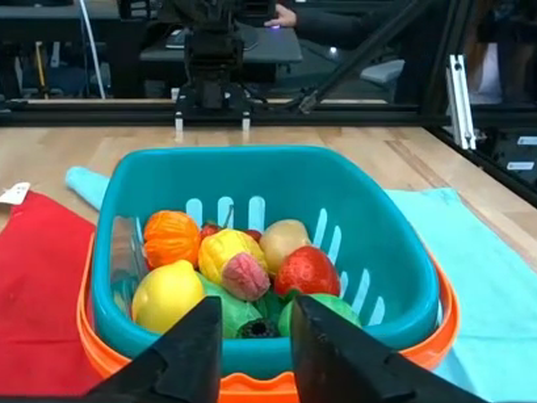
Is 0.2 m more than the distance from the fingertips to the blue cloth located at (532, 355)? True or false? False.
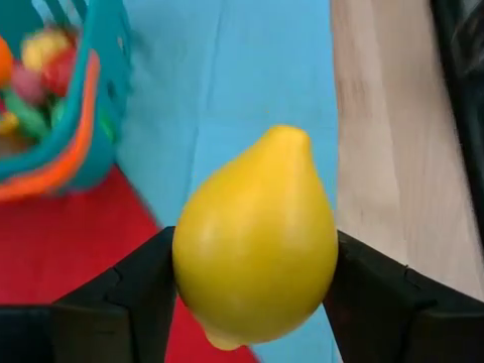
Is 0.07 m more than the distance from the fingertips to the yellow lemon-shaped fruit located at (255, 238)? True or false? True.
